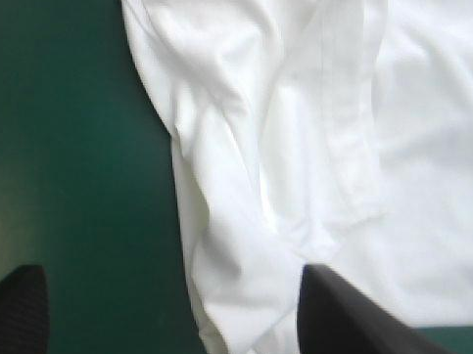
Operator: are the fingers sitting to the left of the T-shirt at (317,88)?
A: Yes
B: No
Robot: A
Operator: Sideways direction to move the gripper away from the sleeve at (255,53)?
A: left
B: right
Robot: A
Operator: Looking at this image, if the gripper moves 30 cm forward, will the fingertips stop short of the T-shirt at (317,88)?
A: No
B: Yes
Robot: A
